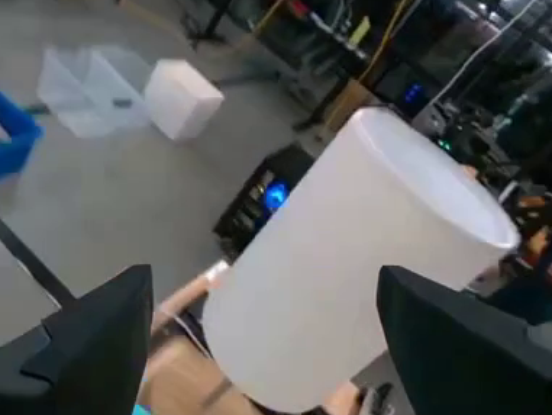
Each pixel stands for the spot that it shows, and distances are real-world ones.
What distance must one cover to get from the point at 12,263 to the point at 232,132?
76.50 inches

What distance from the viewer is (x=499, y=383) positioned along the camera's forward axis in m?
0.069

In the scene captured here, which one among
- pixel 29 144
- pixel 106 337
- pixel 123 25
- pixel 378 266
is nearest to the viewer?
pixel 106 337

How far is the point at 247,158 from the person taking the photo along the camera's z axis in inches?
119.12

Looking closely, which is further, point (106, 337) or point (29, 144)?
point (29, 144)

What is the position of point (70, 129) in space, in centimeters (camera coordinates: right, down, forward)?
(-100.1, -37.7, 217.8)

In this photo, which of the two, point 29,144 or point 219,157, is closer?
point 29,144

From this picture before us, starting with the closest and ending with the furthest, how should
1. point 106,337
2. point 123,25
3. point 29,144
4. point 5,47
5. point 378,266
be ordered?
point 106,337 → point 378,266 → point 29,144 → point 5,47 → point 123,25

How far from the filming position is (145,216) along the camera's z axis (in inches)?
80.55

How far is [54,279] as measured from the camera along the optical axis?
1.527 meters

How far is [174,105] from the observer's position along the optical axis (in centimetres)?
250.4

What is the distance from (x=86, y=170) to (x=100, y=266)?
55.0 centimetres

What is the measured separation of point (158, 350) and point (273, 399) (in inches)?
8.40

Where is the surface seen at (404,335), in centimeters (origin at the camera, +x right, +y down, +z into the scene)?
(2.5, 2.5, 9.5)

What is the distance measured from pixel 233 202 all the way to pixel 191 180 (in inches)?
14.18

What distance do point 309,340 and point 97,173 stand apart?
6.208ft

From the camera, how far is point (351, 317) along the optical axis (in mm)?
385

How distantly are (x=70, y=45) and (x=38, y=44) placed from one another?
0.738ft

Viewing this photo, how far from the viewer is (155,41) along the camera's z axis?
349.6 cm

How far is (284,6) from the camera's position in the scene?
12.613 ft

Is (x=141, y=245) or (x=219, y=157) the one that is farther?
(x=219, y=157)

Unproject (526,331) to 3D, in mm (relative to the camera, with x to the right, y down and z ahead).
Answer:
(38, 19, 75)

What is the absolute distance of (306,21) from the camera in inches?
151.76
